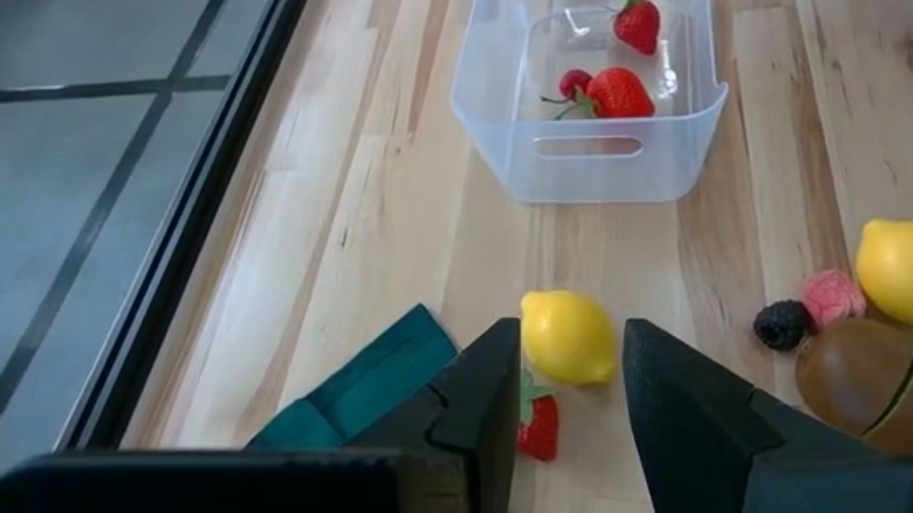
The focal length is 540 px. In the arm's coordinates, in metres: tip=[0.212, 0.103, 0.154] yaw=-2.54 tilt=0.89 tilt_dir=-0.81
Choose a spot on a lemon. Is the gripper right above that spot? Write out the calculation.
Lemon: pixel (566, 336)
Going straight down, the gripper lands at: (627, 470)
Gap right in the image ≈ -0.023 m
Gap up in the image ≈ 0.057 m
Image right, in the arm's axes = (cos(yaw), sin(yaw)) = (cos(-2.54), sin(-2.54)) = (-0.824, -0.566)
Image up, in the arm's axes = (-sin(yaw), cos(yaw)) = (0.566, -0.824)
Move = gap right × image right + gap up × image up = -0.023 × (-0.824, -0.566) + 0.057 × (0.566, -0.824) = (0.051, -0.034) m
Target = tip + move = (0.212, 0.103) + (0.051, -0.034) = (0.263, 0.069) m
Length of the move = √(0.051² + (-0.034)²) = 0.061 m
Lined up (within 0.02 m)? 0.061 ≥ 0.02, so no
